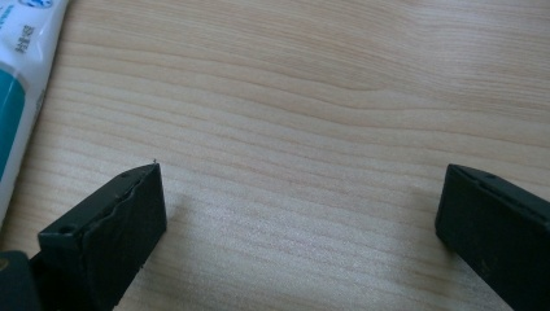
Q1. From where the camera stands, is the spot at pixel x=384, y=58 or the tube at x=20, y=97 closer?
A1. tube at x=20, y=97

Q2. So how far away from us is the spot at pixel x=339, y=21 in this picture? Use cm. Just the number.
A2. 14

Q3. Which one is deeper in the image, the spot at pixel x=77, y=149 or the spot at pixel x=514, y=30?
A3. spot at pixel x=514, y=30

Q4. Is the spot at pixel x=254, y=78 nearer the camera than the spot at pixel x=465, y=183, or is it the reverse?
A4. spot at pixel x=465, y=183

Q5. depth from camera for the spot at pixel x=221, y=117
Use cm. Just the number.
A5. 12

Q6. How much distance lies between the spot at pixel x=384, y=58 and the tube at x=20, y=97, point to point? Use cm. Just the number.
A6. 15

